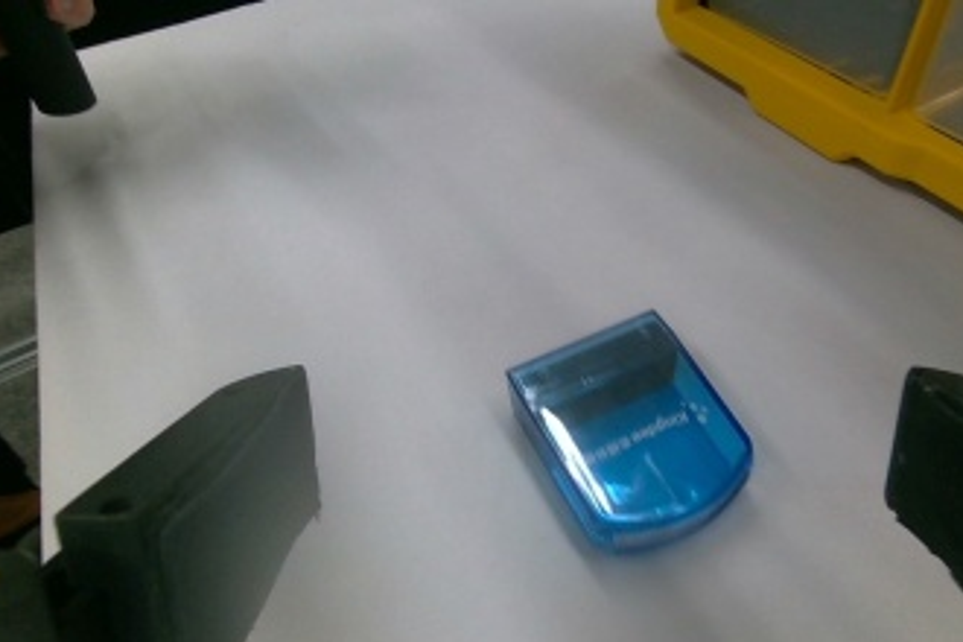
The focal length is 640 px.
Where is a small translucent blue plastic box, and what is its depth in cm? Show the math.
Position in the image: (643, 445)
Edge pixels: (582, 339), (690, 529)
Apparent size = sqrt((690 - 582)^2 + (529 - 339)^2) = 219 px
True size ≈ 6.1 cm
Depth = focal length * true size / apparent size = 640 * 6.1 / 219 = 17.8 cm
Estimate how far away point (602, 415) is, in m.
0.173
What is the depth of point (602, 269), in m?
0.234
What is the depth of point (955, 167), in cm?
22.1
